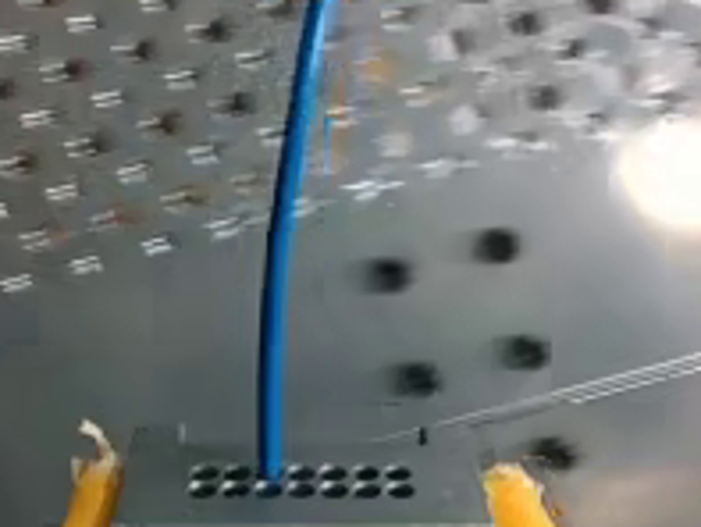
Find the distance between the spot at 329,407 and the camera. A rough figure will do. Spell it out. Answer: twenty-nine centimetres
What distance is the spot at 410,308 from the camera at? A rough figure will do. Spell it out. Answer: twenty-nine centimetres
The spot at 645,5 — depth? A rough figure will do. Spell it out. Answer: twenty-nine centimetres
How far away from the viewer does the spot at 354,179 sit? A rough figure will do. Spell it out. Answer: twenty-nine centimetres
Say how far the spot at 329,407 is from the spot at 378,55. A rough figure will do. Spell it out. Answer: ten centimetres
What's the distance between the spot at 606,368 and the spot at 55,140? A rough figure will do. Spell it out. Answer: sixteen centimetres
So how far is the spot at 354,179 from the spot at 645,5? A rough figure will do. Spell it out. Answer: nine centimetres
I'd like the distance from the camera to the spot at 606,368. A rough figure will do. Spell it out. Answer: thirty centimetres
